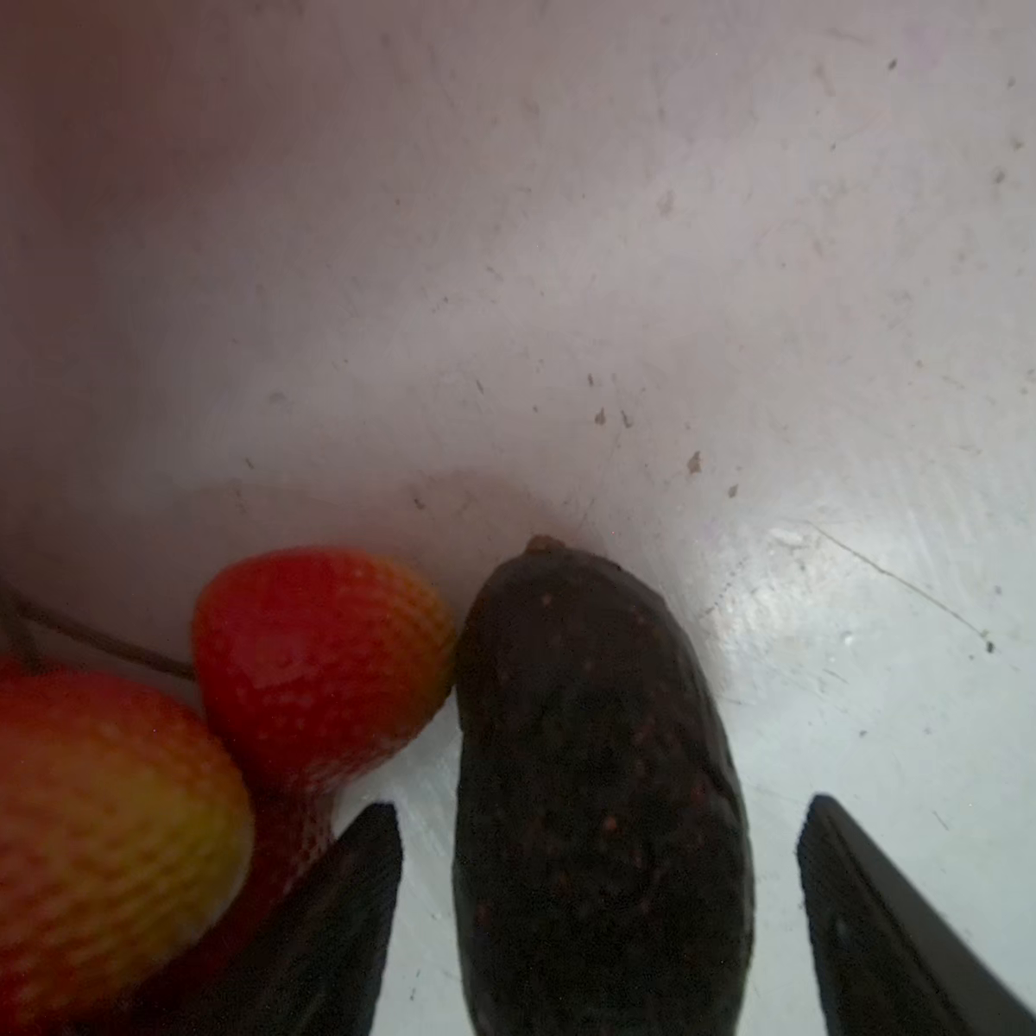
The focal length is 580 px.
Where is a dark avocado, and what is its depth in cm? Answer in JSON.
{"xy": [601, 822], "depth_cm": 7.8}
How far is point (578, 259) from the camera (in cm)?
10.4
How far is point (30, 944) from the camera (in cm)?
5.5
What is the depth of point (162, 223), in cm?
9.8
